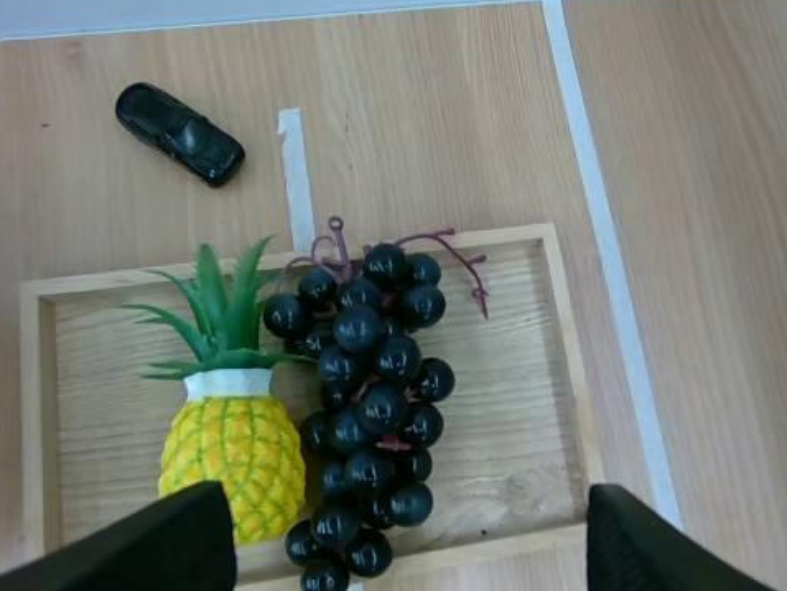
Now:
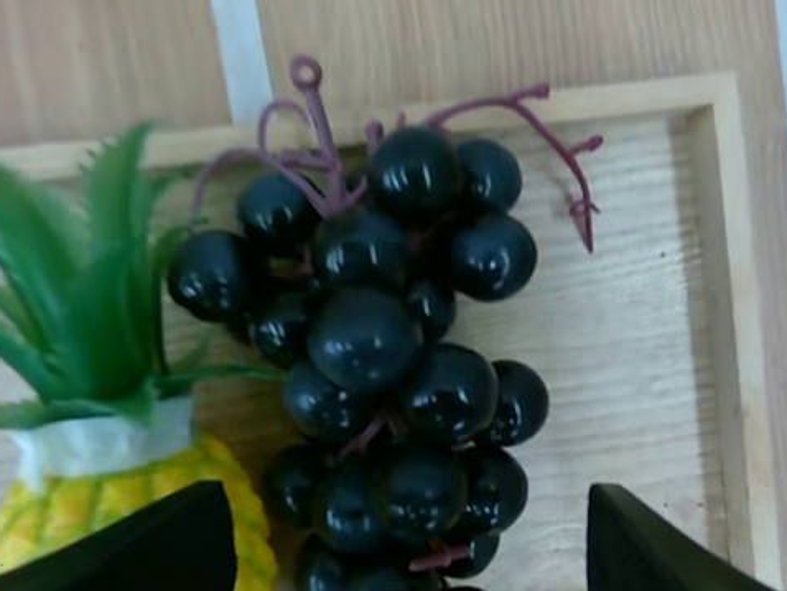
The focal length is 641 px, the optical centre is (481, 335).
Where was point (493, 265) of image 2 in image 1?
[422, 305]
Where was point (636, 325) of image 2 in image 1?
[515, 358]
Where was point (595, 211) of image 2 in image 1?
[486, 294]
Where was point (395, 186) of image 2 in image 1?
[375, 269]
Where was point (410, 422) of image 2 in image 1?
[380, 373]
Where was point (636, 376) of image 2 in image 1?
[517, 388]
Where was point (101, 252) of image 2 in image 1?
[239, 296]
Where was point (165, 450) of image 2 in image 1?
[258, 392]
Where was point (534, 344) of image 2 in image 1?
[456, 369]
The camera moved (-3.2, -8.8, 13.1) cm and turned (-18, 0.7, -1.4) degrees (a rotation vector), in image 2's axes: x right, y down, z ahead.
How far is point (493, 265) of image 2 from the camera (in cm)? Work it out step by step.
Same point in image 1: (422, 305)
Lens distortion: small
With the camera's turn undone = (422, 305) rotated by (18, -0.7, 1.4) degrees = (413, 91)
Parallax in y = 91 − 265 = -174 px
Pixels from centre = 91 − 335 = -244 px
Depth = (focal length × move down − pixels from centre × move ahead) / parallax = (641 × (-8.8) − (-244) × 13.1) / (-174) = (-5640.8 − (-3196.4)) / (-174) = -2444.4 / (-174) = 14.0 cm
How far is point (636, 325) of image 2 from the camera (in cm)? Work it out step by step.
Same point in image 1: (515, 358)
Lens distortion: small
With the camera's turn undone = (515, 358) rotated by (18, -0.7, 1.4) degrees = (510, 153)
Parallax in y = 153 − 325 = -172 px
Pixels from centre = 153 − 335 = -182 px
Depth = (focal length × move down − pixels from centre × move ahead) / parallax = (641 × (-8.8) − (-182) × 13.1) / (-172) = (-5640.8 − (-2384.2)) / (-172) = -3256.6 / (-172) = 18.9 cm
